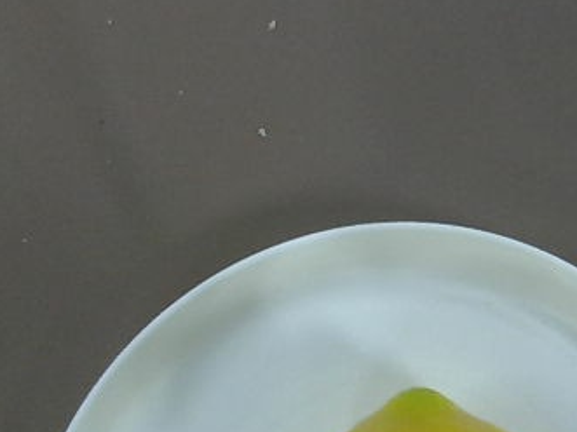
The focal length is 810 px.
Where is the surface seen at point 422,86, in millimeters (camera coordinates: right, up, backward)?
(36, 35, -213)

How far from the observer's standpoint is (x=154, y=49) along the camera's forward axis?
8.42 inches

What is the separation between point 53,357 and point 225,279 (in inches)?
1.93

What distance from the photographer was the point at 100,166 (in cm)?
21.3

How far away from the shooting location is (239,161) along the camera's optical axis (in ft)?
0.70

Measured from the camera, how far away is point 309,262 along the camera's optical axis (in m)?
0.20

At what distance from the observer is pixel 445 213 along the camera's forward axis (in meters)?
0.21

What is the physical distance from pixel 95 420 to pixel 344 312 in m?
0.07

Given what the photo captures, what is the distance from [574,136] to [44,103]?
0.14 m

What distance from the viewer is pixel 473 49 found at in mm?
213

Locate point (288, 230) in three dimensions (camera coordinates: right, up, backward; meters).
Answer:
(0.000, -0.004, -0.211)

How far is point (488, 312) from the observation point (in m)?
0.20

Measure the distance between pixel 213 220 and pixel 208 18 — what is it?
0.175ft

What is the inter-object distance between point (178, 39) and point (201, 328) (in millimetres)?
75

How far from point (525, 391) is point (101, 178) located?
12.0cm

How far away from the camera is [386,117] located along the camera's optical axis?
0.21 m

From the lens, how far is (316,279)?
0.20 meters

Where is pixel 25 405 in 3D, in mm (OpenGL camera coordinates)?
(-65, -47, -210)
